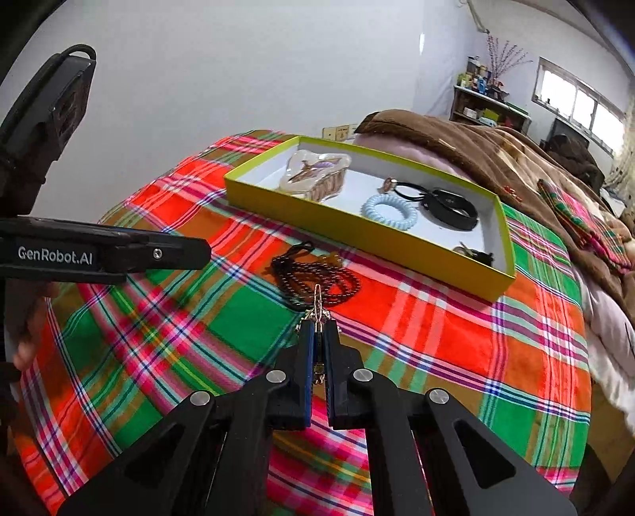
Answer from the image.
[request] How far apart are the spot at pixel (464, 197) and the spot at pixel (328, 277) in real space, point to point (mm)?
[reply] It's about 212 millimeters.
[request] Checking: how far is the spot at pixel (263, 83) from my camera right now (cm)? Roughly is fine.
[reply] 76 centimeters, roughly.
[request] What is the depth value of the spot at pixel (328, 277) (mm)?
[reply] Depth: 177 millimeters.
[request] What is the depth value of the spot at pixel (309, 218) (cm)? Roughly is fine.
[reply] Approximately 20 centimeters.
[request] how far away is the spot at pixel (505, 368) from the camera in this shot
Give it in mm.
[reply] The camera is 123 millimeters from the spot at pixel (505, 368).
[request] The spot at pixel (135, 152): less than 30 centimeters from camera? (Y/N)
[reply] N.
